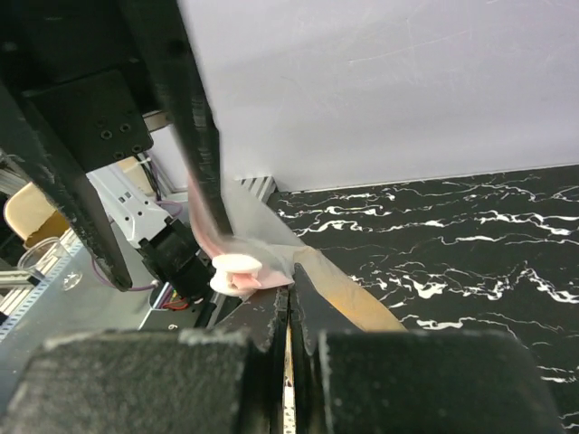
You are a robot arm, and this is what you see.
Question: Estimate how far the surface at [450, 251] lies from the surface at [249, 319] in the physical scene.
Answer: ~48.5 cm

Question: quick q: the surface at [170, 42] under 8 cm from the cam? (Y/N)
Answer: N

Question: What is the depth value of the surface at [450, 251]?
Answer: ~50.7 cm

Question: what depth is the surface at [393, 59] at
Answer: ~56.7 cm

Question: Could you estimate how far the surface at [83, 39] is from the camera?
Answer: ~14.6 cm

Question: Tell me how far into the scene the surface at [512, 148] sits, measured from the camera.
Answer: ~61.3 cm

